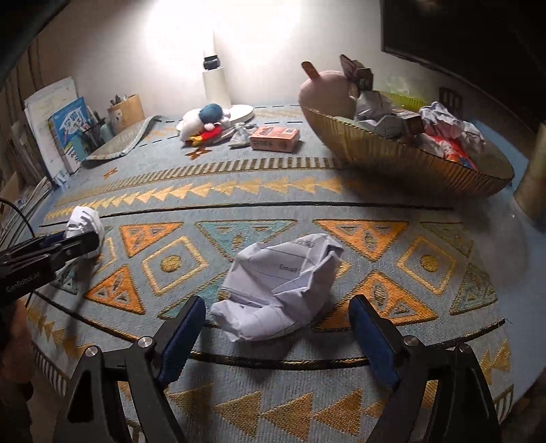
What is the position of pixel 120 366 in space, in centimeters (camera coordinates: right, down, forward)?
(-5.8, 4.7, 5.2)

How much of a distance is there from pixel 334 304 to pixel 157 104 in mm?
599

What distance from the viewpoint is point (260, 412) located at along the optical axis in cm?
8.2

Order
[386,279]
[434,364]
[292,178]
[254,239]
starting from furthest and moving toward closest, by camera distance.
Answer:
1. [292,178]
2. [254,239]
3. [386,279]
4. [434,364]

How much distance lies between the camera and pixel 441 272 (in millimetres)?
124

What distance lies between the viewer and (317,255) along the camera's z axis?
0.10 m

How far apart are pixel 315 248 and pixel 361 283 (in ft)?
0.17

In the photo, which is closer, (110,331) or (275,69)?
(110,331)

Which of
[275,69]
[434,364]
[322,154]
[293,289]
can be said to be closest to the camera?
[434,364]

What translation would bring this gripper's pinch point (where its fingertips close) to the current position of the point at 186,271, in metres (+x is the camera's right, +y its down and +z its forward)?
(-0.066, -0.015, 0.015)

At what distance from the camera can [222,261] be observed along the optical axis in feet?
0.49

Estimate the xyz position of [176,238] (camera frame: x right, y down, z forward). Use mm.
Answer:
(-84, -3, 167)

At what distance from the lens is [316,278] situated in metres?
0.09

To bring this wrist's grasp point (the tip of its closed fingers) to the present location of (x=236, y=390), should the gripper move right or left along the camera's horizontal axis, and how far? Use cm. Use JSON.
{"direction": "left", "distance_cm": 2.2}

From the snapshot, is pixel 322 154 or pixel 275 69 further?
pixel 275 69

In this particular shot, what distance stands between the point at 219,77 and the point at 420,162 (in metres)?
0.40

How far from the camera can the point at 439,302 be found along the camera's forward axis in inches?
4.31

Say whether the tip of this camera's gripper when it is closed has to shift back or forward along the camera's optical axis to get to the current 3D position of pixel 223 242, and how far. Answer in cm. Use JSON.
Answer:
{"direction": "forward", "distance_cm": 3.0}

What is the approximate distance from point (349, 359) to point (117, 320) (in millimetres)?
161

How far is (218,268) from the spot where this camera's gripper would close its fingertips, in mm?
47

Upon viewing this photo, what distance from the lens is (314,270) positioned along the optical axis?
0.09 m

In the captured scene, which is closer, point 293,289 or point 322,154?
point 293,289

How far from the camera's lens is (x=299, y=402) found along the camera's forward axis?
0.09m

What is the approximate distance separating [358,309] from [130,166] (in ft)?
1.28

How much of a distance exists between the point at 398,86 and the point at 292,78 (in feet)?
0.78

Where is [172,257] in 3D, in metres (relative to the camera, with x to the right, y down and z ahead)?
(-0.082, 0.013, 0.154)

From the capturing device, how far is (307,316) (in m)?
0.10
